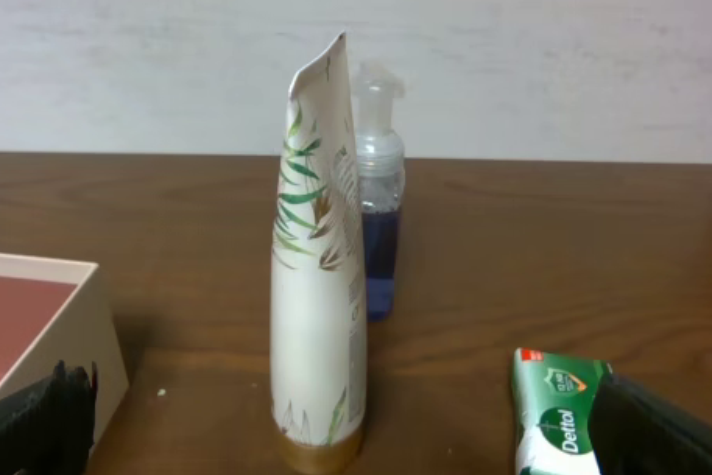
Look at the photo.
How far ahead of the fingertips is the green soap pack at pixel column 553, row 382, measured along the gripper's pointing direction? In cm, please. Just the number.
15.4
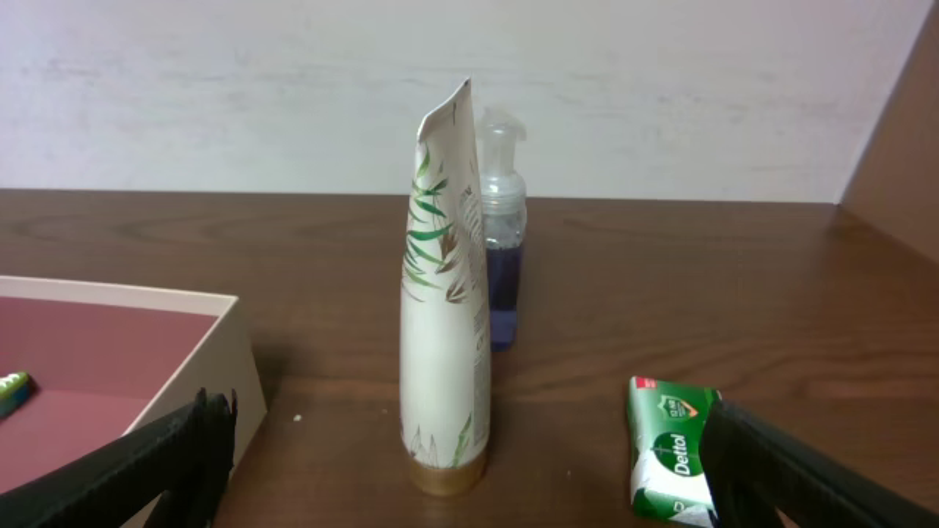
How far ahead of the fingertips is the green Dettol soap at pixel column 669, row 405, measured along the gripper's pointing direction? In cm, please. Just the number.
15.7
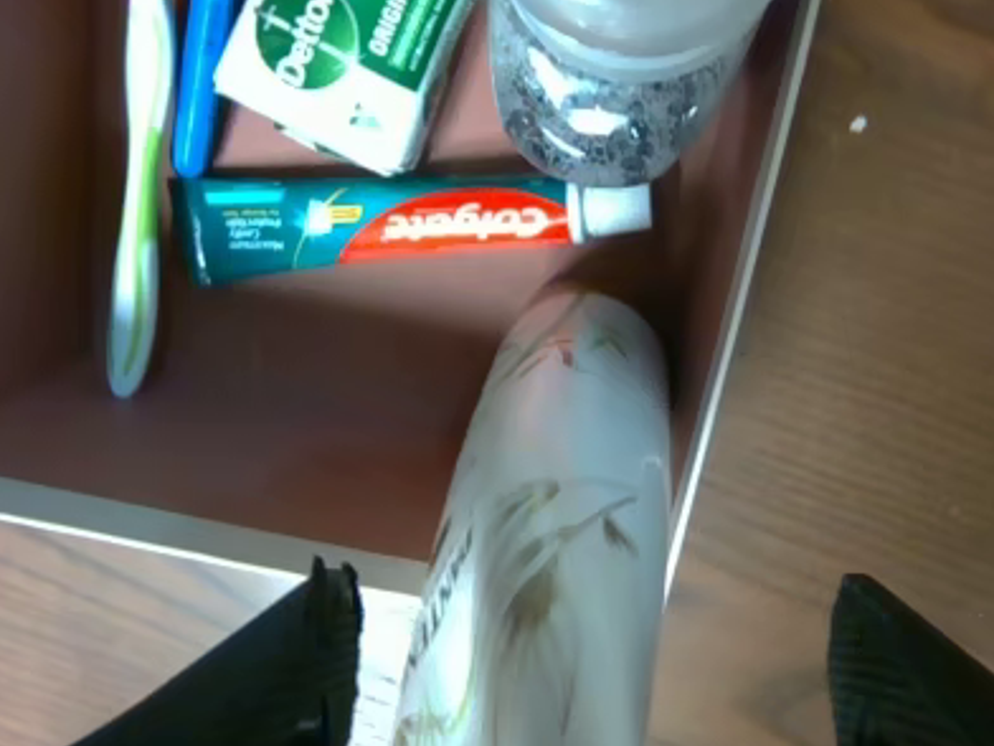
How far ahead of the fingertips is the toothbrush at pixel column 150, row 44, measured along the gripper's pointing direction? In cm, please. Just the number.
16.4
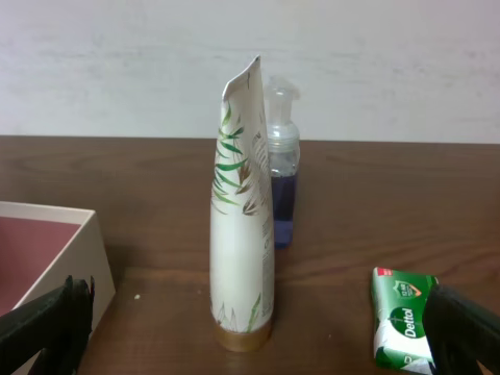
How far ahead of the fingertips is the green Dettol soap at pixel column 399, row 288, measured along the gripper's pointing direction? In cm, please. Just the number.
15.7
